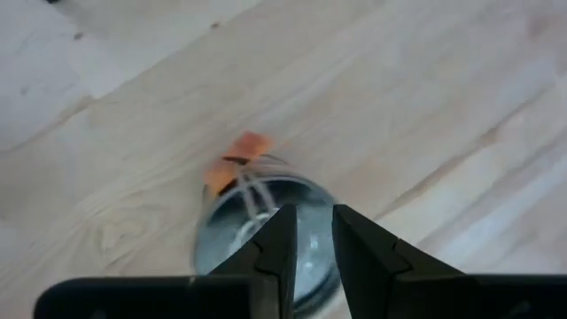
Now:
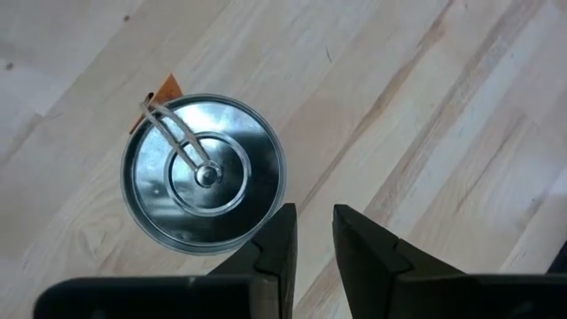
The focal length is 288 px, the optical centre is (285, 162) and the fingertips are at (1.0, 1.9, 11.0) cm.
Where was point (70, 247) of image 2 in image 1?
[83, 239]
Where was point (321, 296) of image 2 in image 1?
out of view
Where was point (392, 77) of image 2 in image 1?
[442, 164]
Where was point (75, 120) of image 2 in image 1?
[129, 113]
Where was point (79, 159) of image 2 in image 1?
[121, 155]
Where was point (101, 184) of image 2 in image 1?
[135, 186]
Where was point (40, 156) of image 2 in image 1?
[80, 139]
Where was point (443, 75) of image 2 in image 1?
[486, 174]
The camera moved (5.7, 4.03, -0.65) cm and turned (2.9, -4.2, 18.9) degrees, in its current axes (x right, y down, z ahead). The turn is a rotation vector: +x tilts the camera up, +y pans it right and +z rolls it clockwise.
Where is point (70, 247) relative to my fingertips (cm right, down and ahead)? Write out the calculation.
Match in image 1: (83, 239)
Lens distortion: small
Without the rotation = (83, 239) rotated by (-2.9, 4.2, -18.9) degrees = (146, 308)
Shift in x = 146 - 70 = 76 px
Pixels from centre = 146 - 285 = -139 px
Depth = (focal length * move right - pixels from centre * move ahead) / shift = (288 * 5.7 - (-139) * (-0.65)) / 76 = (1641.6 - 90.35) / 76 = 1551.25 / 76 = 20.4 cm
Right of the camera ≈ -15.5 cm
Down from the camera ≈ 6.1 cm
Offset = (right, down, depth) - fingertips = (-15.5, 6.1, 20.4) - (1.0, 1.9, 11.0) = (-16.5, 4.2, 9.4) cm
If I closed now, would that point be between the fingertips? no
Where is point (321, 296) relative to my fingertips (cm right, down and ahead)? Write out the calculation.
Match in image 1: out of view, so can't triangulate
Estimated depth ≈ 23.7 cm
Right of the camera = (x - centre x) * depth / focal length = (321 - 285) * 23.7 / 288 = 3.0 cm
Down from the camera = (y - centre y) * depth / focal length = (296 - 162) * 23.7 / 288 = 11.0 cm
Offset = (right, down, depth) - fingertips = (3.0, 11.0, 23.7) - (1.0, 1.9, 11.0) = (2.0, 9.1, 12.7) cm
If I closed now, would that point be between the fingertips? no
